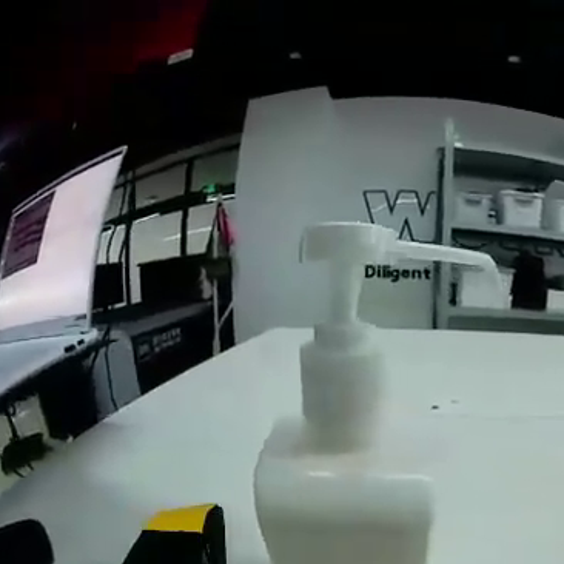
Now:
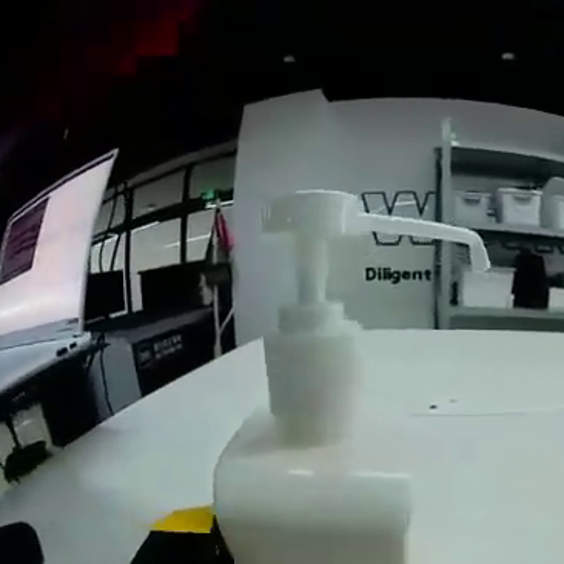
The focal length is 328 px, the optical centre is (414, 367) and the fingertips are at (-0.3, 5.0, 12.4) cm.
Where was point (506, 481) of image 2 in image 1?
[510, 482]
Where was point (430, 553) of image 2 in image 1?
[440, 549]
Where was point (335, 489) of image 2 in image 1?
[365, 490]
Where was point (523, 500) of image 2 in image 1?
[526, 500]
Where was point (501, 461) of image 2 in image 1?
[505, 462]
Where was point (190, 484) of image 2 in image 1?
[197, 481]
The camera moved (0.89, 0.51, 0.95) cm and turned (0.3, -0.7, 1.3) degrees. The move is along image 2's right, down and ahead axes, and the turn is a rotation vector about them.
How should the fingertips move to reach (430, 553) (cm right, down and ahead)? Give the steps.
Same point in image 1: (440, 549)
Lens distortion: too large to triangulate
Depth ≈ 18.8 cm
Right of the camera ≈ 1.1 cm
Down from the camera ≈ 12.1 cm
From the fingertips = (right, down, depth) - fingertips = (1.1, 12.1, 18.8) - (-0.3, 5.0, 12.4) = (1.4, 7.1, 6.4) cm
Would closing now pinch that exact spot? no
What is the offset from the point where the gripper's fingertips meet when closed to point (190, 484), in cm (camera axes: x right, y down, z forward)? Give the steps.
Same point in image 1: (197, 481)
Lens distortion: too large to triangulate
Depth ≈ 23.2 cm
Right of the camera ≈ -20.3 cm
Down from the camera ≈ 10.6 cm
From the fingertips = (right, down, depth) - fingertips = (-20.3, 10.6, 23.2) - (-0.3, 5.0, 12.4) = (-20.0, 5.6, 10.8) cm
Would closing now pinch that exact spot? no
